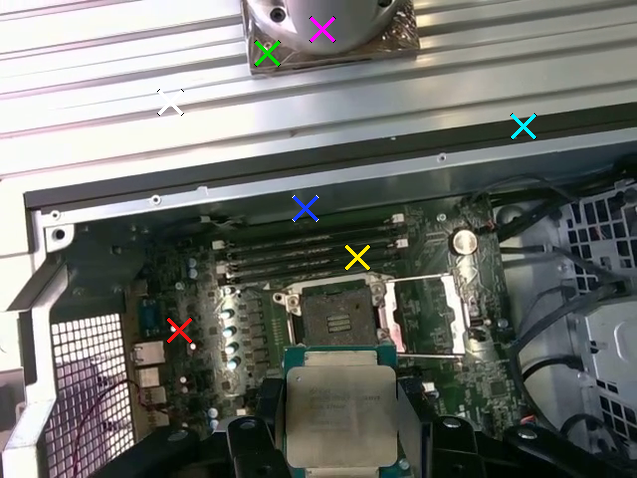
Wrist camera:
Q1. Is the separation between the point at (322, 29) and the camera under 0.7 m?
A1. yes

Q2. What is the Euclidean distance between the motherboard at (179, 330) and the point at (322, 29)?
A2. 0.280 m

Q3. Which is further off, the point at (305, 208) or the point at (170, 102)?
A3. the point at (170, 102)

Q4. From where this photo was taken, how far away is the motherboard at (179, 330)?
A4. 0.330 m

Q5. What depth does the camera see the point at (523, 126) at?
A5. 0.187 m

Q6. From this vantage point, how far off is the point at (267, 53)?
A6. 0.362 m

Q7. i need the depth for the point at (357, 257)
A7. 0.331 m

